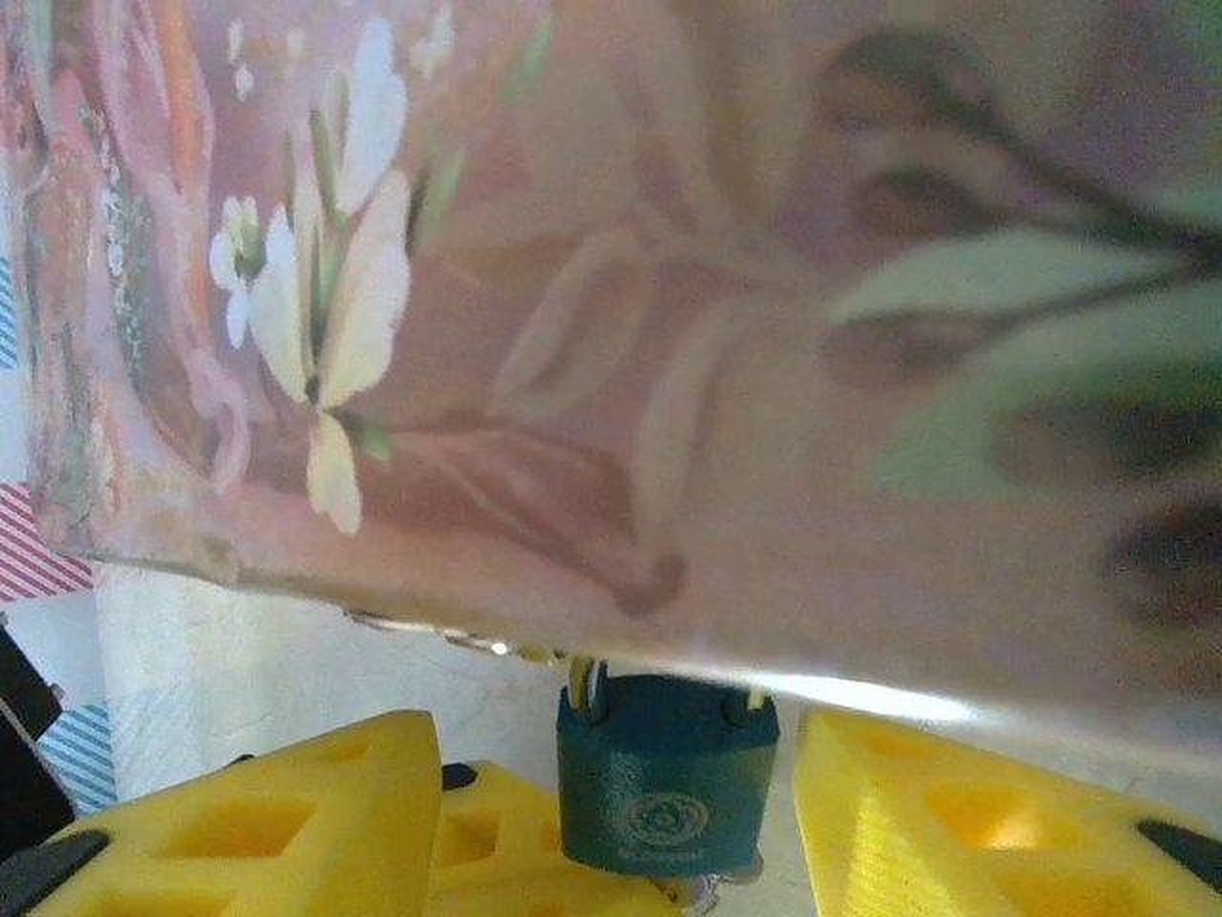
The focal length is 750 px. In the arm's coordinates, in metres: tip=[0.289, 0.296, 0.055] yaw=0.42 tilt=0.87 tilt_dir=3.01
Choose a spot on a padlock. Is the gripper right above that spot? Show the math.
Padlock: at (663, 755)
Spot straight below the gripper: (614, 744)
Error right in the picture ~ 0.011 m
Error up in the picture ~ 0.003 m
Picture right, in the arm's axes = (cos(yaw), sin(yaw)) = (cos(0.42), sin(0.42)) = (0.913, 0.408)
Picture up, in the arm's axes = (-sin(yaw), cos(yaw)) = (-0.408, 0.913)
Move = error right * picture right + error up * picture up = 0.011 * (0.913, 0.408) + 0.003 * (-0.408, 0.913) = (0.009, 0.007) m
New position = tip + move = (0.289, 0.296) + (0.009, 0.007) = (0.298, 0.303) m
Length of the move = sqrt(0.009**2 + 0.007**2) = 0.011 m
Lined up (within 0.02 m)? 0.011 < 0.02, so yes
